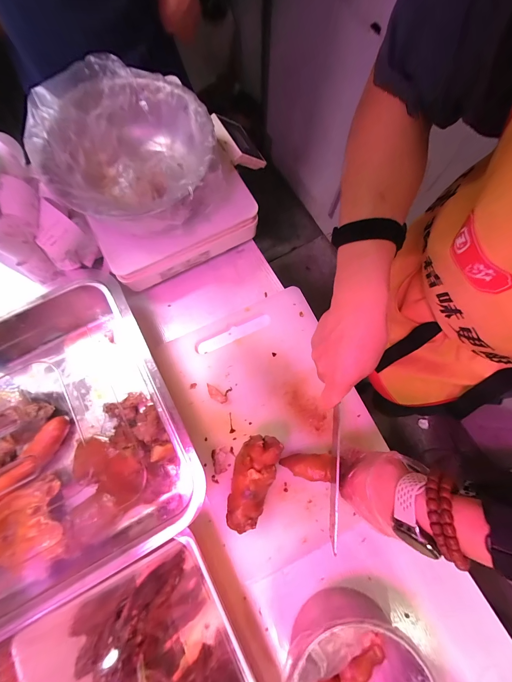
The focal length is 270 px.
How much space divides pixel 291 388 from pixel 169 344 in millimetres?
234

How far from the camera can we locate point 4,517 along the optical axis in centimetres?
41.7

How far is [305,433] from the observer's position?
0.456 meters

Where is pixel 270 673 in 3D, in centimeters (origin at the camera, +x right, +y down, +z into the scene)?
(2.1, 47.8, 39.1)

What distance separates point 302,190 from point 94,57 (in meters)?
1.233

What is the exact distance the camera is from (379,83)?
0.835ft

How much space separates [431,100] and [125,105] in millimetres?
434

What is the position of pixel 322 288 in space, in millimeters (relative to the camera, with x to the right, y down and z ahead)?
(364, -288, 1480)

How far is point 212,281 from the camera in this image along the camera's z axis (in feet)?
1.751

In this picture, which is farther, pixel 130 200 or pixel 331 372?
pixel 130 200

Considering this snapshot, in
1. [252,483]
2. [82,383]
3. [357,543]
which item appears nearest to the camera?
[252,483]

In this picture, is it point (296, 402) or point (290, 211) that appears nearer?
point (296, 402)

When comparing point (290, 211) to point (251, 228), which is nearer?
point (251, 228)

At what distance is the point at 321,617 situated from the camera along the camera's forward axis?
0.358 metres

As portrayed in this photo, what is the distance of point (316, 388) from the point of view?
47.0 centimetres

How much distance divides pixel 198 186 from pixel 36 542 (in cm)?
57.2

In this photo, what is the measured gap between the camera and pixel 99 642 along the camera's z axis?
14.66 inches

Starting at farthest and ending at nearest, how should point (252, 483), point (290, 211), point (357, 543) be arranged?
point (290, 211), point (357, 543), point (252, 483)

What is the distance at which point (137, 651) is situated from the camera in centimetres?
37.9

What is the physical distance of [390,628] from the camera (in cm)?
32.8

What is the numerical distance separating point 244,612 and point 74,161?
0.724 meters

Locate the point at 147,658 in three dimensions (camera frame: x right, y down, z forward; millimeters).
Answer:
(-151, 441, 378)

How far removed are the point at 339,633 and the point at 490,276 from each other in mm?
429
